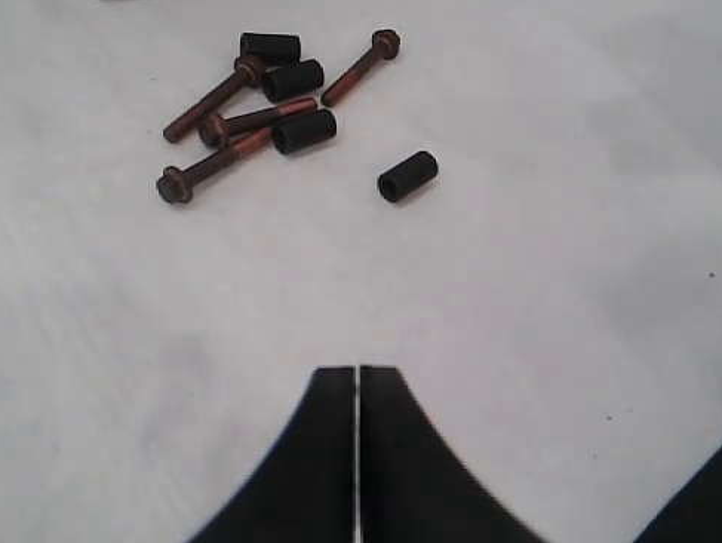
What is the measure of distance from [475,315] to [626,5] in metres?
0.310

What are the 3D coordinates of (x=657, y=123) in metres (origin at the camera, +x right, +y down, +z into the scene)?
(0.197, -0.098, 0.488)

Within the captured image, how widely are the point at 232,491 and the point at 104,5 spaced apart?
0.900 feet

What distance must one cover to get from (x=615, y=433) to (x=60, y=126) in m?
0.312

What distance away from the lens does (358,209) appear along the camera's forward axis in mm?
386

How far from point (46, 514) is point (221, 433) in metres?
0.071

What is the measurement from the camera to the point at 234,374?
326mm

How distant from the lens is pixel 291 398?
12.93 inches

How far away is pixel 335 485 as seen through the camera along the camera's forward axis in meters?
0.083

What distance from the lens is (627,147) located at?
46.8cm

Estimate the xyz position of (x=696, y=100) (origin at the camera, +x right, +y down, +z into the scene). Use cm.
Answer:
(23.3, -12.0, 51.1)

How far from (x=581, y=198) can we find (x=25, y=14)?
0.328m

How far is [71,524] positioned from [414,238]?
20.6cm

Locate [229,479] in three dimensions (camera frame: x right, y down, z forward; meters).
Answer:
(-0.054, 0.085, 0.305)

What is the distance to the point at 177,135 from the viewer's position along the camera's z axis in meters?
0.373

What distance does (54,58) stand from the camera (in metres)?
0.377

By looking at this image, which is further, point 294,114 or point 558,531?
point 294,114

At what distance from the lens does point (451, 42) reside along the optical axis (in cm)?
46.9

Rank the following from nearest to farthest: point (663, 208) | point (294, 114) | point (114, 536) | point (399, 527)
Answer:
point (399, 527) < point (114, 536) < point (294, 114) < point (663, 208)

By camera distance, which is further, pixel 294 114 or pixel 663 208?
pixel 663 208

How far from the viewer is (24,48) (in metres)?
0.375

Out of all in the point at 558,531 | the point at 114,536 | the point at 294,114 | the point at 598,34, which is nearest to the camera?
the point at 114,536

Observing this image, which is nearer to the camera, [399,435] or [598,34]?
[399,435]
